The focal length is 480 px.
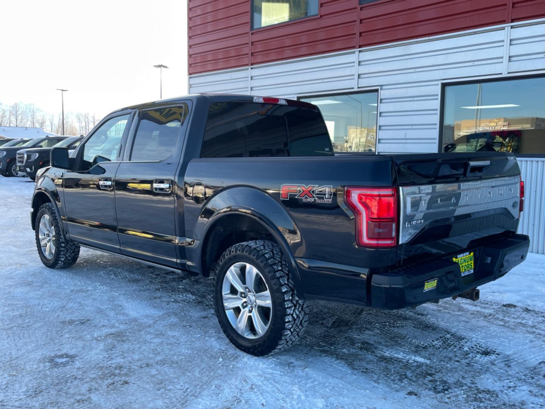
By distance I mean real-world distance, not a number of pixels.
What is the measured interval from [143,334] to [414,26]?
6.34 m

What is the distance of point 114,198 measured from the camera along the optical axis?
183 inches

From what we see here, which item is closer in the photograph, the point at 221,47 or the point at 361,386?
the point at 361,386

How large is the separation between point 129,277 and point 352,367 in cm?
311

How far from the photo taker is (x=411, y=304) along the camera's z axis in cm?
279

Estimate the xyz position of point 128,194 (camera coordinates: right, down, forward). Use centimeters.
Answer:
(-134, -10, 446)

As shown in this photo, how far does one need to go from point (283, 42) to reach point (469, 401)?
825 centimetres

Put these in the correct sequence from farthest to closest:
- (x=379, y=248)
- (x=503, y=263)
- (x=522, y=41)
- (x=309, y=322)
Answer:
1. (x=522, y=41)
2. (x=309, y=322)
3. (x=503, y=263)
4. (x=379, y=248)

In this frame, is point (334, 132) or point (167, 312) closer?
point (167, 312)

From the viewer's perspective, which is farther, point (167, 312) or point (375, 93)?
point (375, 93)

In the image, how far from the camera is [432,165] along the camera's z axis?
9.50ft

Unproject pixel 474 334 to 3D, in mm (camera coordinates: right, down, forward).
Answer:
(1630, 1049, 3865)

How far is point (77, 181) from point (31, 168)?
13.8 meters

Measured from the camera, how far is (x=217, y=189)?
3660mm

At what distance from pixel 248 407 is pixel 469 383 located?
4.65 ft

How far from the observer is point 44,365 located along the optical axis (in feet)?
10.7

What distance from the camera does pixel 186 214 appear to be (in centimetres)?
393

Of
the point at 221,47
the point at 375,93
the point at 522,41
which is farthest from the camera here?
the point at 221,47

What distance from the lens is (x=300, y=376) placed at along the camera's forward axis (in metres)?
3.14

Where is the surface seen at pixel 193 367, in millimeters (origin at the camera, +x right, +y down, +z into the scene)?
(-539, 1105, 3256)

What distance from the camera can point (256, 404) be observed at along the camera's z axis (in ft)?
9.12

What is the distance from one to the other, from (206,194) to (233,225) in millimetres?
322

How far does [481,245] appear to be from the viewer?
343cm
